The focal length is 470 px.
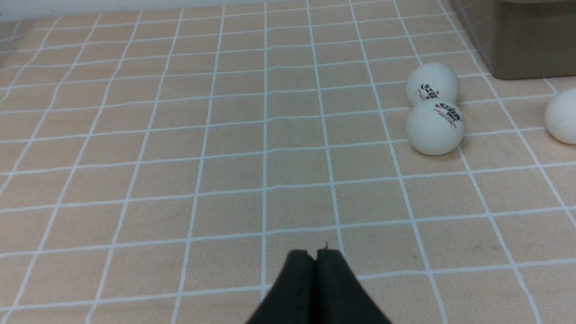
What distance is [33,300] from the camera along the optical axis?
0.906ft

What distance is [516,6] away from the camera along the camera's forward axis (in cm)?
33.7

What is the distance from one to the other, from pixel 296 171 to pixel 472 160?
4.96 inches

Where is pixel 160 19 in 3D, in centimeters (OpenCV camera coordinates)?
(-14.1, -15.9, 53.5)

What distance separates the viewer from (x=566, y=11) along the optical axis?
0.332 meters

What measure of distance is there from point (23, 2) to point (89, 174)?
1.093ft

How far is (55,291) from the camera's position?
28.0 centimetres

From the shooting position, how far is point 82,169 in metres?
0.357

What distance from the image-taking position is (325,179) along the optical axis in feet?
1.081

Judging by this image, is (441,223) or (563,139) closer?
(441,223)

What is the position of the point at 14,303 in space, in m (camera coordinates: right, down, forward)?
(-0.157, 0.081, 0.276)

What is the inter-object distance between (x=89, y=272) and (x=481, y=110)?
0.305 m

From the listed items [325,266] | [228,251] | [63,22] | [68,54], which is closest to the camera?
[325,266]

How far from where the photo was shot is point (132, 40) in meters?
0.502

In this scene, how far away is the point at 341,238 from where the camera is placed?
29.0cm

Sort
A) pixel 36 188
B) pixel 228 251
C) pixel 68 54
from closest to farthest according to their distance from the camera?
pixel 228 251 → pixel 36 188 → pixel 68 54

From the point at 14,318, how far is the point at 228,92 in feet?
0.768

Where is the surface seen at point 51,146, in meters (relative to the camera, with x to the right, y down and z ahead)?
(-0.185, -0.012, 0.380)

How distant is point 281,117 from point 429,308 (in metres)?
0.196

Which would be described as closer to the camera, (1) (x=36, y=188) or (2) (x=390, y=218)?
(2) (x=390, y=218)

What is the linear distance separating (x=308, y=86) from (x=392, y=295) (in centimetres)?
21.5

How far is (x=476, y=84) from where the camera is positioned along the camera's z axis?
39.8 cm

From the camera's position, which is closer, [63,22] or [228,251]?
[228,251]
